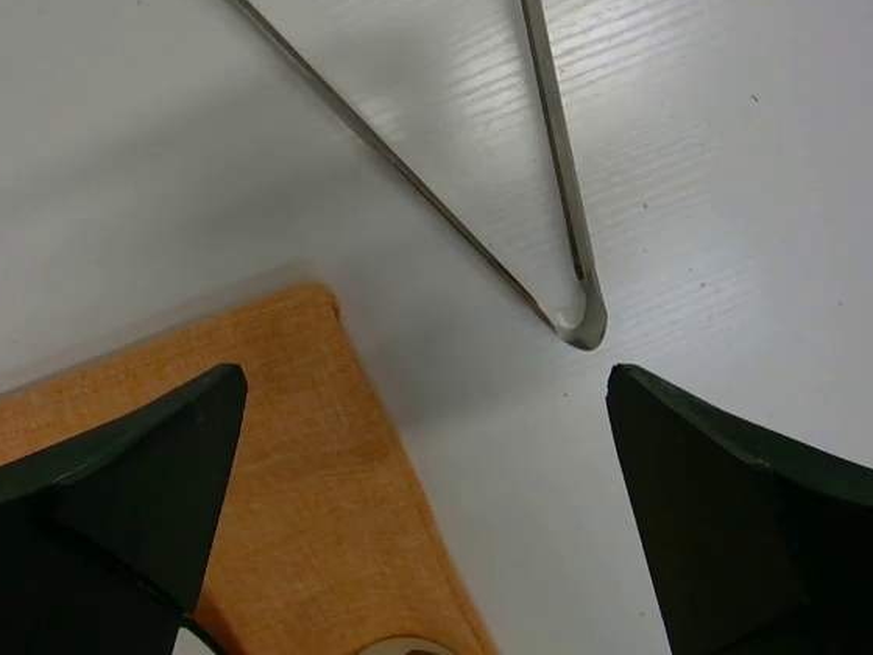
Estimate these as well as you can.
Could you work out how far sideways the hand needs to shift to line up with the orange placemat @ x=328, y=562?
Left 4.7 centimeters
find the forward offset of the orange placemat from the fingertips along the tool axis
~0.8 centimeters
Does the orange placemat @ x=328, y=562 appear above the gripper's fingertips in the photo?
No
